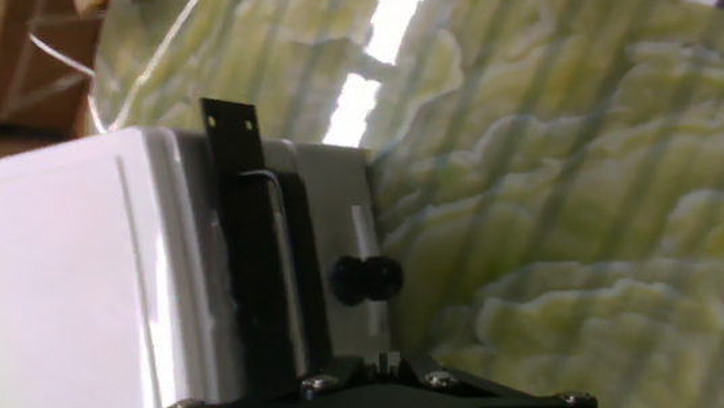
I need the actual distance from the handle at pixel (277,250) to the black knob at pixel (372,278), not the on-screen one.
8 cm
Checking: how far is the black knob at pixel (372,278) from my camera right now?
34 cm
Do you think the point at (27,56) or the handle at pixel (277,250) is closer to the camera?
the handle at pixel (277,250)
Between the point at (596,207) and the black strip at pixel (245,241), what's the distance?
21 cm
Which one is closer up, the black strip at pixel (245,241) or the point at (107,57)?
the black strip at pixel (245,241)
